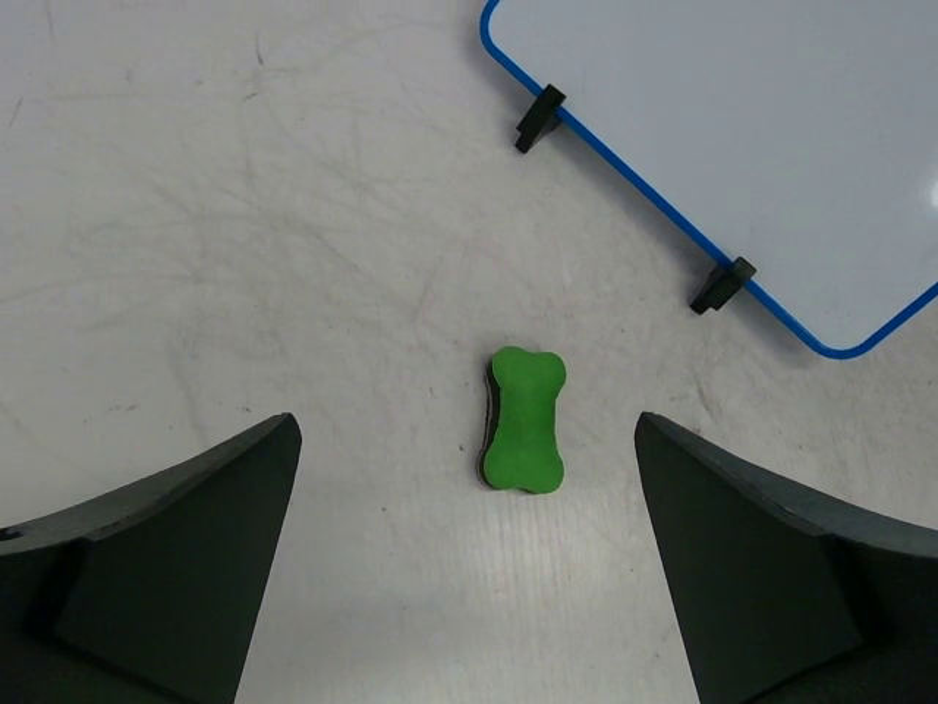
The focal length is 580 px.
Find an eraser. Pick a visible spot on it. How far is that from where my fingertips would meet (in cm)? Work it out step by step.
Where the fingertips would meet: pixel (465, 427), depth ≈ 14.9 cm
Eraser: pixel (526, 418), depth ≈ 28.1 cm
Ahead = object depth - fingertip depth = 28.1 - 14.9 = 13.2 cm
Right of the fingertips ≈ 2.8 cm
Down from the fingertips ≈ 1.1 cm
Distance = sqrt(ahead^2 + right^2 + down^2) = sqrt(13.2^2 + 2.8^2 + 1.1^2) = 13.5 cm
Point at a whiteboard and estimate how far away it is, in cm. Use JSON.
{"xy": [762, 132], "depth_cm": 30.2}
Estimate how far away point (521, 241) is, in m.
0.332
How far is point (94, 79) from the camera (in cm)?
30.3
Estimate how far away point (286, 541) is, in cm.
25.9
